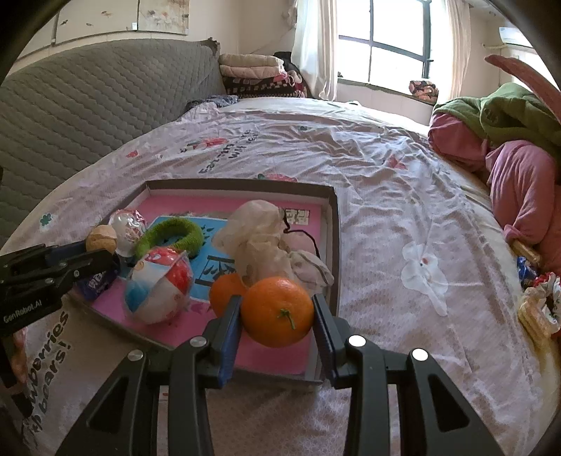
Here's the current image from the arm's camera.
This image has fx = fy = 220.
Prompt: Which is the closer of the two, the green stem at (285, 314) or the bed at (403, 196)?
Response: the green stem

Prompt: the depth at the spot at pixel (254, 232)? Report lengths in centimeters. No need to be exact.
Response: 14 cm

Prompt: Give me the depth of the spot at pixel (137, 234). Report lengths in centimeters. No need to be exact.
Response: 20 cm

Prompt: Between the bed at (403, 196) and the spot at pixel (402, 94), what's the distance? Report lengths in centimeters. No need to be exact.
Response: 262 cm

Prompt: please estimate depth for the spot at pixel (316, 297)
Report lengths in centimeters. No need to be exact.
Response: 11 cm

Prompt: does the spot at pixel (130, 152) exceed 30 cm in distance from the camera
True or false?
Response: true

